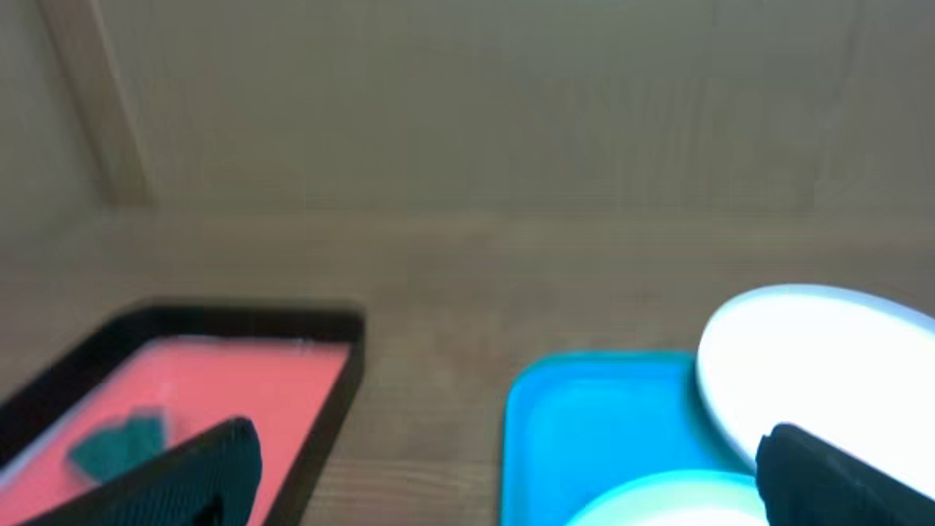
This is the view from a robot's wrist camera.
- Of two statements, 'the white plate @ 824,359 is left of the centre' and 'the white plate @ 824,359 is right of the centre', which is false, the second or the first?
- the first
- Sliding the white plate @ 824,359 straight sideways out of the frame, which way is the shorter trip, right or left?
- right
